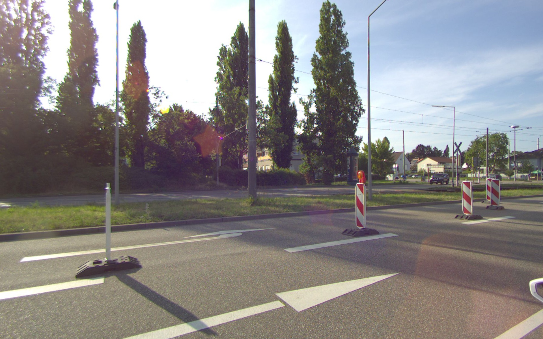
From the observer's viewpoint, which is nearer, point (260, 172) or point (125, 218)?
point (125, 218)

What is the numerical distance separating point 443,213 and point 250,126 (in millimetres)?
7503

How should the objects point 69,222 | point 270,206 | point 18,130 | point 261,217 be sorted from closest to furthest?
point 69,222 → point 261,217 → point 270,206 → point 18,130

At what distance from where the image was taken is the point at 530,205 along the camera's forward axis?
12091 mm

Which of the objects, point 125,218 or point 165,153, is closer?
point 125,218

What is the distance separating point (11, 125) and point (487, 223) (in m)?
34.1

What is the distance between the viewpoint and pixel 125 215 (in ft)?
24.5

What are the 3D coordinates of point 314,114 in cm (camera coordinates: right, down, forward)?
(664, -887, 4504)

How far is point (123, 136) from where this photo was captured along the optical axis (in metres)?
30.3

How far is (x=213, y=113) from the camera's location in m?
30.1

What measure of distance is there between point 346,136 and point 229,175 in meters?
23.3

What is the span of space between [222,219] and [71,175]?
20862 mm

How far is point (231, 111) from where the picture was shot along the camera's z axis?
1108 inches

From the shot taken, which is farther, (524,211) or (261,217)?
(524,211)

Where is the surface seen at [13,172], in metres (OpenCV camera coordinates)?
(-19.49, 0.09, 20.86)

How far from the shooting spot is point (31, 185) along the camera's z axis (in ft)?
65.6

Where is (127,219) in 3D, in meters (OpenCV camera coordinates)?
(-3.73, 1.19, 7.13)

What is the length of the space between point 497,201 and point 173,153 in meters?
25.1

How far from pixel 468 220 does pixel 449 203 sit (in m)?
4.56

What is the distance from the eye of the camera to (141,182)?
24.5m

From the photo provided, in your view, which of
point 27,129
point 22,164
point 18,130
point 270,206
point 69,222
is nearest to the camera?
point 69,222

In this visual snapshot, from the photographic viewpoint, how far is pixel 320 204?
34.2 ft

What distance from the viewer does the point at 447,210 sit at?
33.5 feet
